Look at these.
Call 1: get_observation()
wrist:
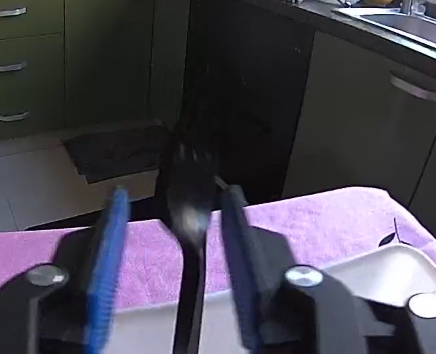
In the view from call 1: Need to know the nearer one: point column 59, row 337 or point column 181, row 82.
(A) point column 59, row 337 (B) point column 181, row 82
(A)
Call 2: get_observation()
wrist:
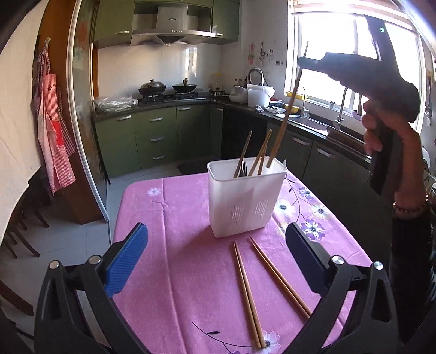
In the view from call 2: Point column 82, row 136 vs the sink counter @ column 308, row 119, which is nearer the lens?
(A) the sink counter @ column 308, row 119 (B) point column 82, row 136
(B)
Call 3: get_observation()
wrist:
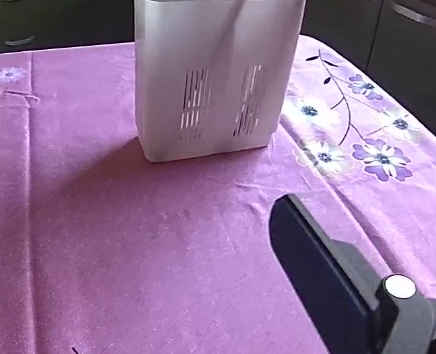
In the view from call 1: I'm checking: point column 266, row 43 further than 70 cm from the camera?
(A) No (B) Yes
(B)
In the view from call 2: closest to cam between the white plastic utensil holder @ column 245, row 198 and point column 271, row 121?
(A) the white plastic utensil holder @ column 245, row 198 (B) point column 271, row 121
(A)
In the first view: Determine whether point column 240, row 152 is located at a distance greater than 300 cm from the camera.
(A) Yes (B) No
(B)
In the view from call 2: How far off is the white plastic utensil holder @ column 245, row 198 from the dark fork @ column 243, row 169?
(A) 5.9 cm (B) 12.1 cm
(A)
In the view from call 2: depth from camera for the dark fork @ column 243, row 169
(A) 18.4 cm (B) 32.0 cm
(B)
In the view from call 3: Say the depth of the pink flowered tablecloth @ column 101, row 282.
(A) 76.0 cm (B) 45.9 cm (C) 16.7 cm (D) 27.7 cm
(D)
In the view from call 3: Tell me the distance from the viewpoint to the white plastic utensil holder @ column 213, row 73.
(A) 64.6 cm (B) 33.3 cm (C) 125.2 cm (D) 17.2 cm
(B)
